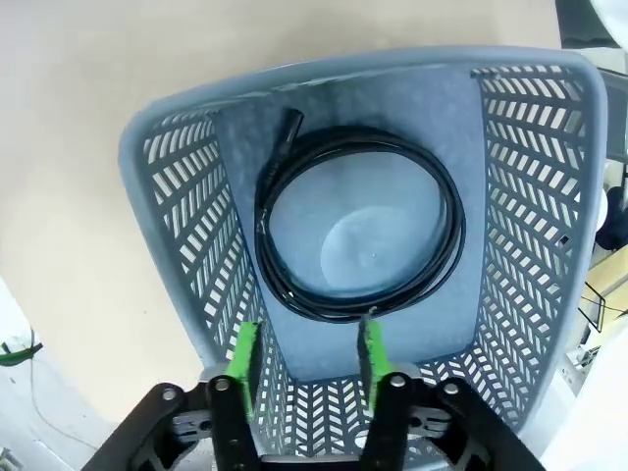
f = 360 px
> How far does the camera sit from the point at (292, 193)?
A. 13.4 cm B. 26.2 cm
B. 26.2 cm
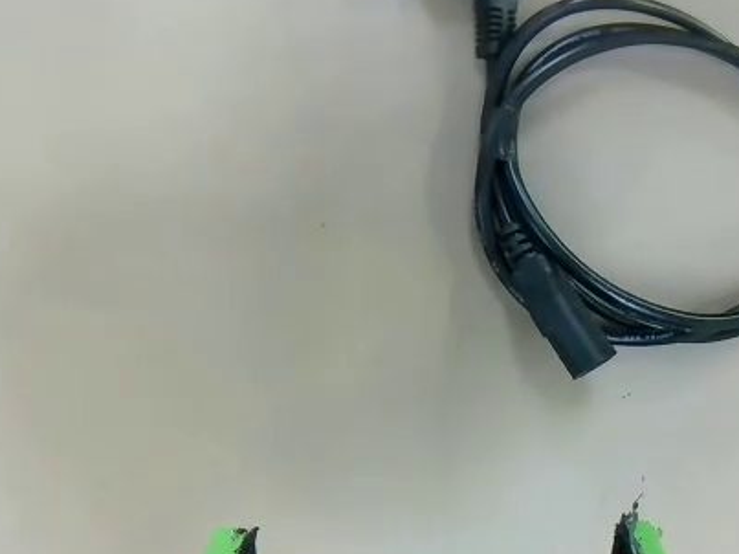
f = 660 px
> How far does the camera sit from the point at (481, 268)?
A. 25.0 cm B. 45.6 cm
A. 25.0 cm
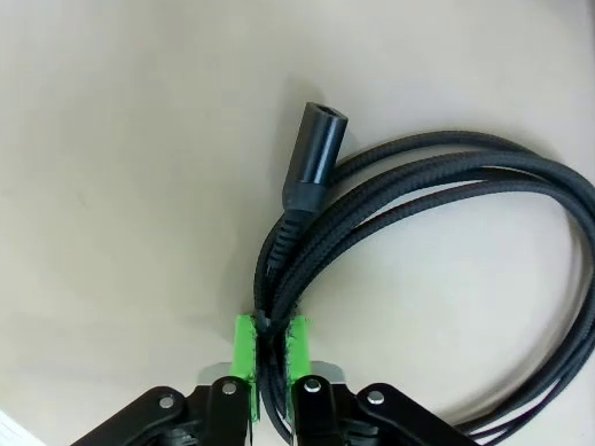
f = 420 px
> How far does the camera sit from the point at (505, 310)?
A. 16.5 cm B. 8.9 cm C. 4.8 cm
A. 16.5 cm
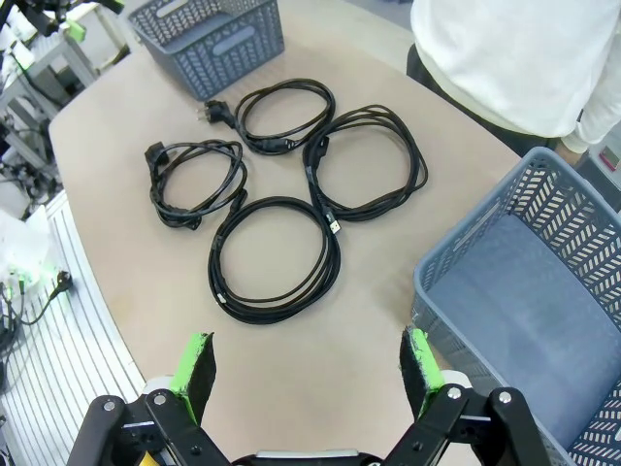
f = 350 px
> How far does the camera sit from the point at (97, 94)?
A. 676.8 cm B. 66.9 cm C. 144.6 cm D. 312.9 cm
B. 66.9 cm
